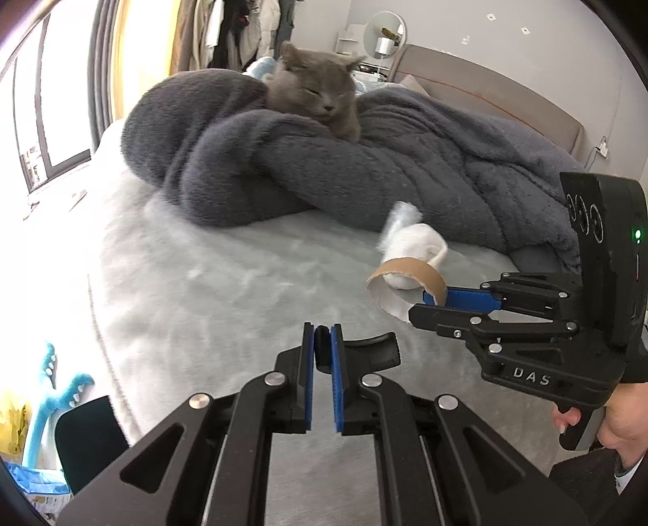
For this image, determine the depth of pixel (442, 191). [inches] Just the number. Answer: 11.4
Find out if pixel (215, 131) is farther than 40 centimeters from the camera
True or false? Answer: false
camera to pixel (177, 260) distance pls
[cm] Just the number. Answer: 20.6
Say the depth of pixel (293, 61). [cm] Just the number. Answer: 21.3
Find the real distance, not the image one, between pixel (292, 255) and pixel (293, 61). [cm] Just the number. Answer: 22.9
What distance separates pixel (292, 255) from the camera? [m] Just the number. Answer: 0.242
